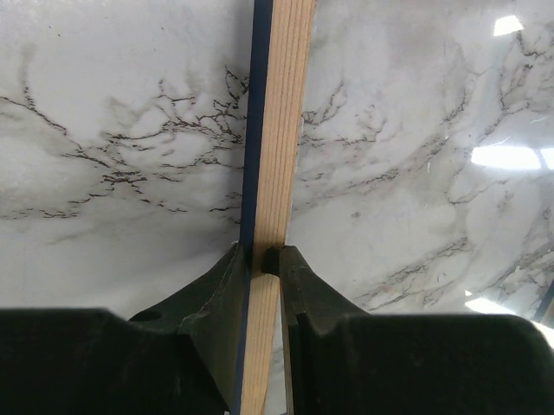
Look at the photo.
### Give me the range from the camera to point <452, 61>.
Roughly 167 mm from the viewpoint.

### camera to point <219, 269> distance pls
110 mm, roughly.

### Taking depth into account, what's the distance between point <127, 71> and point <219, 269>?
75 mm or so.

